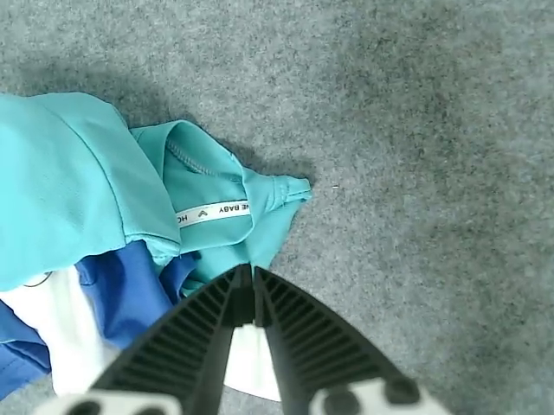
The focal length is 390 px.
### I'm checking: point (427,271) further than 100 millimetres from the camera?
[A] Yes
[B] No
A

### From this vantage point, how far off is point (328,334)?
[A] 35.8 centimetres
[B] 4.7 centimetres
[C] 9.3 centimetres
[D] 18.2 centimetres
C

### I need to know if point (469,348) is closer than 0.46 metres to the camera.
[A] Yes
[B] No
A

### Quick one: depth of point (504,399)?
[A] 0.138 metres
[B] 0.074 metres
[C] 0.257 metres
C

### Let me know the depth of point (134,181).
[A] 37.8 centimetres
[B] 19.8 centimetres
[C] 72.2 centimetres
B

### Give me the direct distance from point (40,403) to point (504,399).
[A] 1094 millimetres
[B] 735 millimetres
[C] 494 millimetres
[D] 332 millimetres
D

